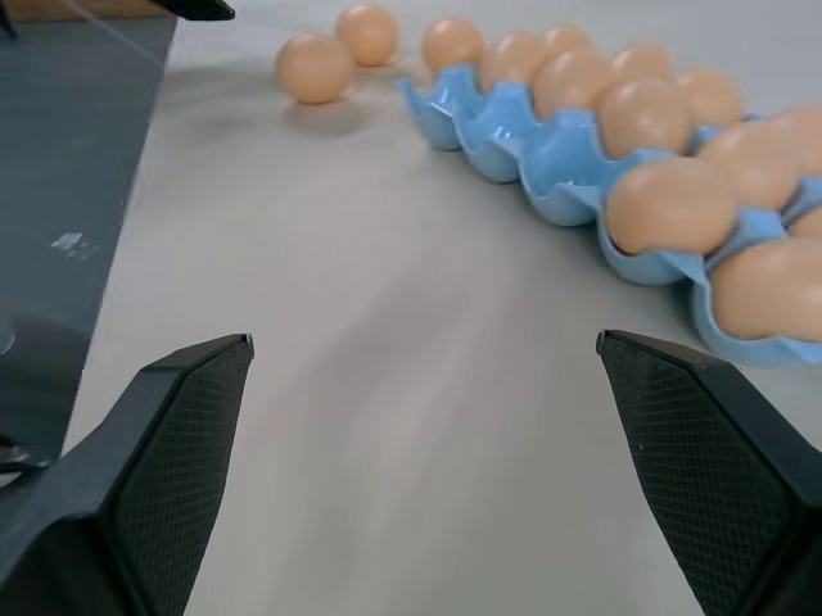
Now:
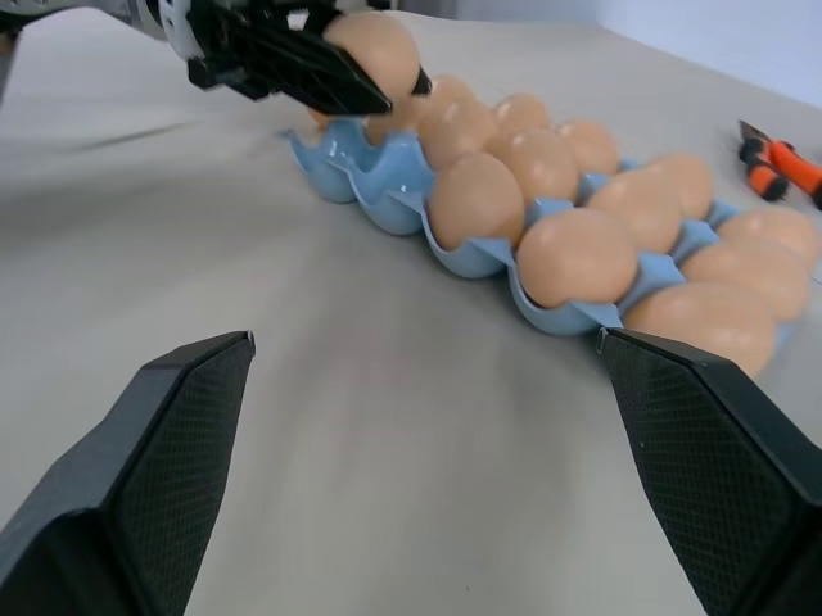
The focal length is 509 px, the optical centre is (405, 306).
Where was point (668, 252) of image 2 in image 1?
[780, 207]
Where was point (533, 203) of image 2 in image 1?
[634, 152]
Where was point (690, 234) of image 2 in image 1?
[809, 191]
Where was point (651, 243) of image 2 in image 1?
[760, 197]
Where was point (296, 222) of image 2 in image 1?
[403, 165]
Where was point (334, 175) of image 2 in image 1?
[441, 122]
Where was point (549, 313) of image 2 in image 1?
[632, 261]
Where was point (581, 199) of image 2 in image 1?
[691, 150]
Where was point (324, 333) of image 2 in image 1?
[418, 263]
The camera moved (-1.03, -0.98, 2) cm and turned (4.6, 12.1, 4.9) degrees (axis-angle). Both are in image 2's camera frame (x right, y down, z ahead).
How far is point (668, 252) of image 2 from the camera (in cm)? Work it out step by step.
Match in image 1: (780, 207)
Lens distortion: small
Corrected for the turn = (780, 207) rotated by (-4.6, -12.1, -4.9) degrees = (625, 234)
Shift in x = 625 - 668 = -43 px
Pixels from centre = 625 - 405 = 220 px
Depth = (focal length × move right - pixels from centre × move ahead) / shift = (509 × (-1.03) - 220 × 2) / (-43) = (-524.27 - 440) / (-43) = -964.27 / (-43) = 22.4 cm
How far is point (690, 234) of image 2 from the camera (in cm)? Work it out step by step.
Match in image 1: (809, 191)
Lens distortion: small
Corrected for the turn = (809, 191) rotated by (-4.6, -12.1, -4.9) degrees = (645, 220)
Shift in x = 645 - 690 = -45 px
Pixels from centre = 645 - 405 = 240 px
Depth = (focal length × move right - pixels from centre × move ahead) / shift = (509 × (-1.03) - 240 × 2) / (-45) = (-524.27 - 480) / (-45) = -1004.27 / (-45) = 22.3 cm
